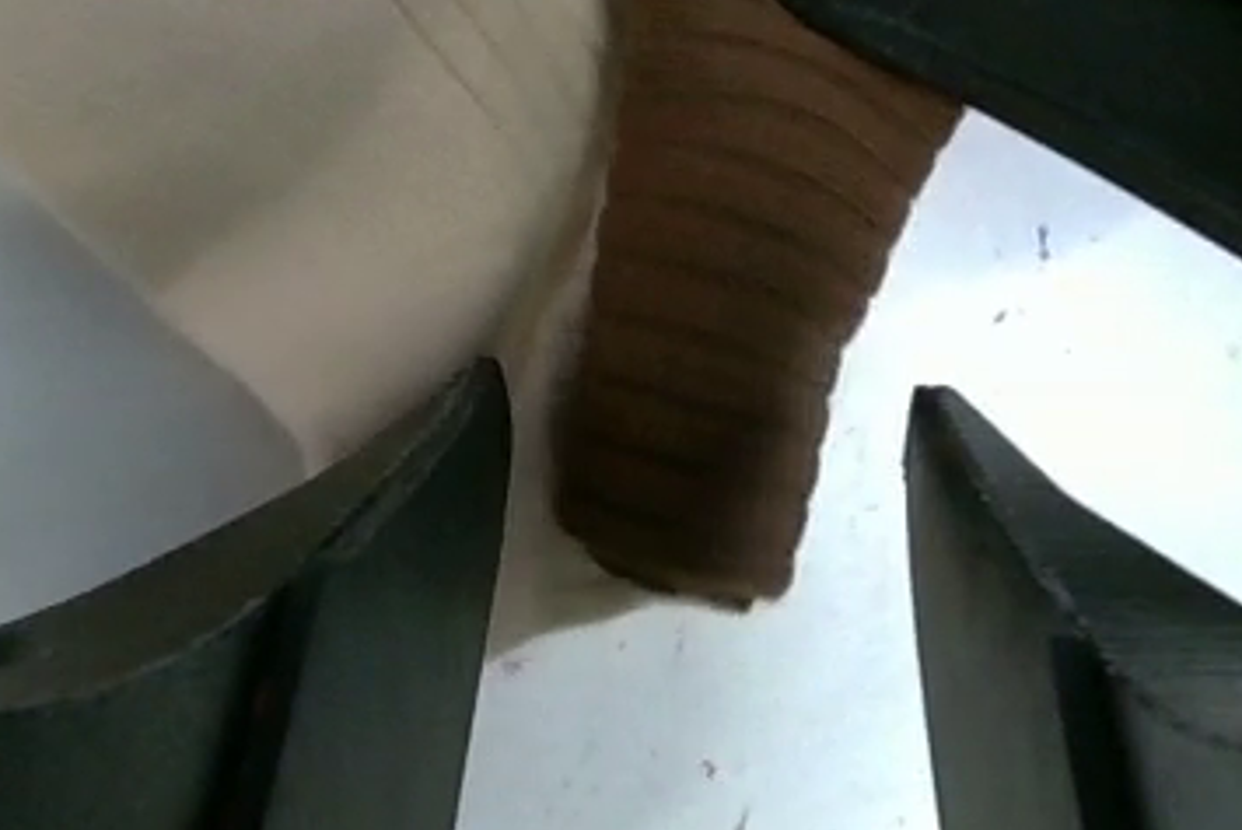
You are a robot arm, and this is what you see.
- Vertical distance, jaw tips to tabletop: 3 centimeters.
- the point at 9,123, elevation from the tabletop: 0 centimeters.
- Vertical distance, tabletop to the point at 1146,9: 6 centimeters.
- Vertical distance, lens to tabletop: 14 centimeters.
